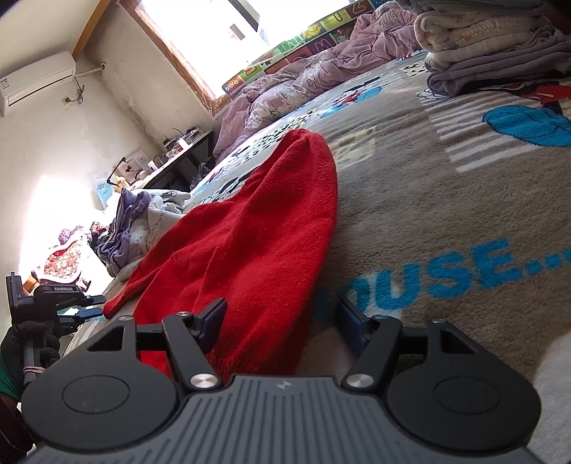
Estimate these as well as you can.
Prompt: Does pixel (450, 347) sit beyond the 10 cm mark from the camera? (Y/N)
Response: N

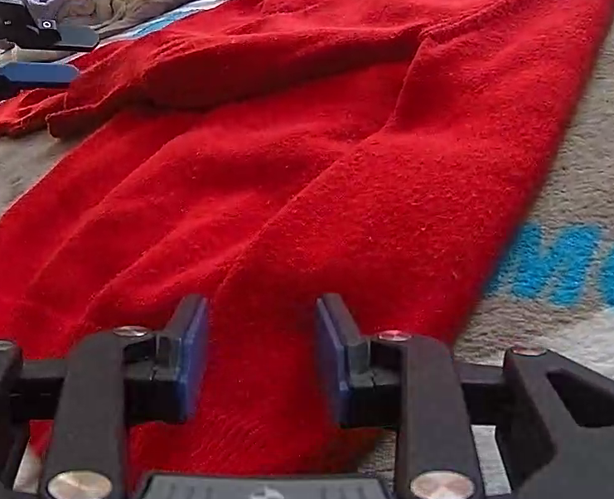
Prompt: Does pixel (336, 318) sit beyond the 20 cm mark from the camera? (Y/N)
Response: N

